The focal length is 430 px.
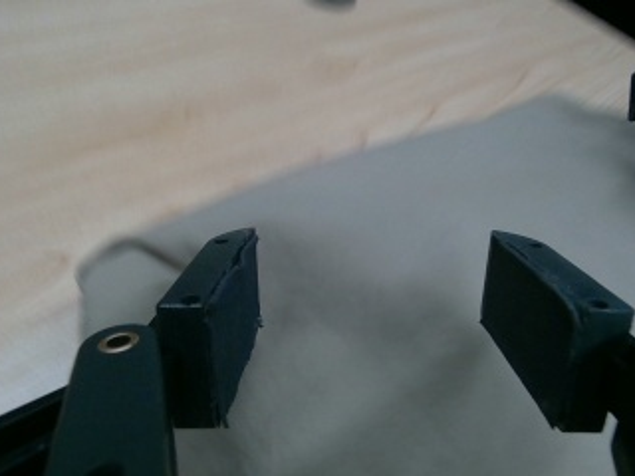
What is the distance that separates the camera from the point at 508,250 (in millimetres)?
94

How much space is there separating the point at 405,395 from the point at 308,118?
0.161m

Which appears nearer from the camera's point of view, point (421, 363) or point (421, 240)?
point (421, 363)

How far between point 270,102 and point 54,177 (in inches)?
4.70

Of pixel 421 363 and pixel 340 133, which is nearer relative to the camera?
pixel 421 363

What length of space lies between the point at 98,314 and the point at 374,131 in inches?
6.78

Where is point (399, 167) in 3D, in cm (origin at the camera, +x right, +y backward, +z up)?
(4.6, -23.8, 3.9)

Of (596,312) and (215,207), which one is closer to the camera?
(596,312)

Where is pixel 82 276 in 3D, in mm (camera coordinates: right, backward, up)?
(-93, -172, -15)

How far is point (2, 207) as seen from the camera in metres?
0.184

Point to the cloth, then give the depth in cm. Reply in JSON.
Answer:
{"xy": [376, 179], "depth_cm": 23.0}

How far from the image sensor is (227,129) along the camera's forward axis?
0.765 ft

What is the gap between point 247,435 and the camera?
0.148 m

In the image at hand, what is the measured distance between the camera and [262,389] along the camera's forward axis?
158 millimetres

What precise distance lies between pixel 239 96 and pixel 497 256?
0.193 m

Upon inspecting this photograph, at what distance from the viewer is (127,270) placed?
6.93 inches

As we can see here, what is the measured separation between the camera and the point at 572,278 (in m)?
0.080

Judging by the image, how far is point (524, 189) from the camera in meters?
0.245
